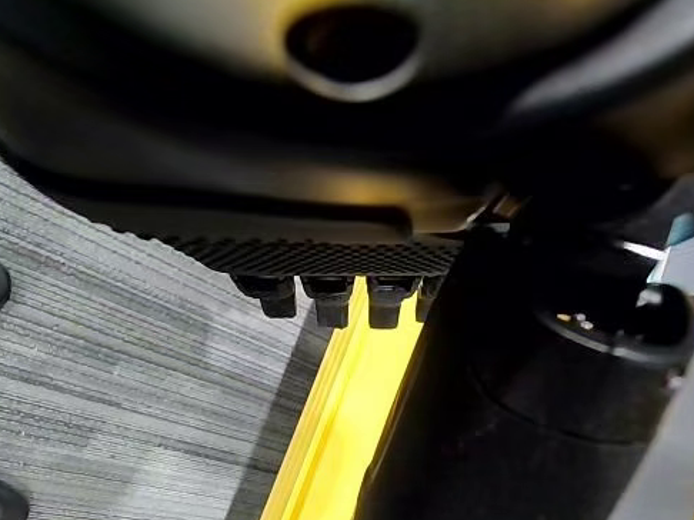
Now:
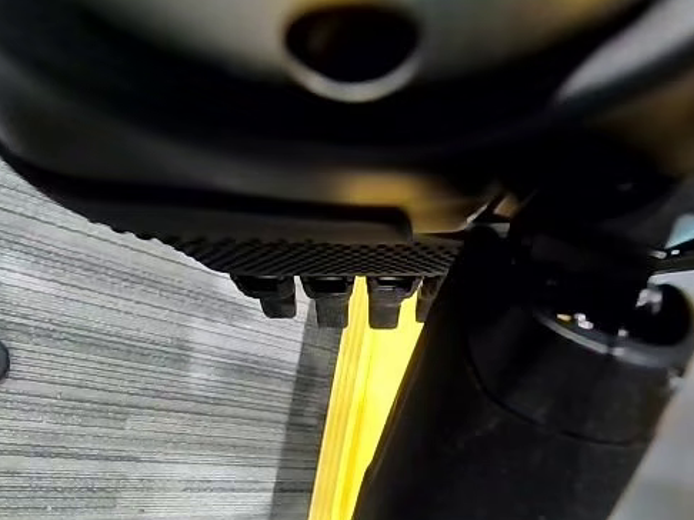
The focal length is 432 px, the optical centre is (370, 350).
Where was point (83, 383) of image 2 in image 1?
[81, 320]
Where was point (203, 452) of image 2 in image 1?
[184, 412]
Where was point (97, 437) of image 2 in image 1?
[84, 376]
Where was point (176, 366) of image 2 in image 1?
[175, 324]
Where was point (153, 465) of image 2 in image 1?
[133, 414]
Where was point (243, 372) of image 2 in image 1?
[239, 344]
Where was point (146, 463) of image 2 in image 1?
[126, 411]
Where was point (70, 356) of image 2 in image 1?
[74, 292]
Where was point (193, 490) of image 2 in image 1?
[167, 448]
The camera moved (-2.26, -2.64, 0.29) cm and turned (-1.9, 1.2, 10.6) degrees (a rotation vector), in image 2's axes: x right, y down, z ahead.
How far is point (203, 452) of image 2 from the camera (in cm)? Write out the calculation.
Match in image 1: (184, 412)
Lens distortion: small
Corrected for the turn = (184, 412) rotated by (1.9, -1.2, -10.6) degrees = (188, 432)
Shift in y = 432 - 452 = -20 px
Pixels from centre = 432 - 350 = 82 px
Depth = (focal length · move down - pixels from centre · move ahead) / shift = (432 · (-2.64) - 82 · 0.29) / (-20) = (-1140.48 - 23.78) / (-20) = -1164.26 / (-20) = 58.2 cm
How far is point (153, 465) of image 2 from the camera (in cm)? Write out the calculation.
Match in image 1: (133, 414)
Lens distortion: small
Corrected for the turn = (133, 414) rotated by (1.9, -1.2, -10.6) degrees = (137, 444)
Shift in y = 444 - 465 = -21 px
Pixels from centre = 444 - 350 = 94 px
Depth = (focal length · move down - pixels from centre · move ahead) / shift = (432 · (-2.64) - 94 · 0.29) / (-21) = (-1140.48 - 27.26) / (-21) = -1167.74 / (-21) = 55.6 cm
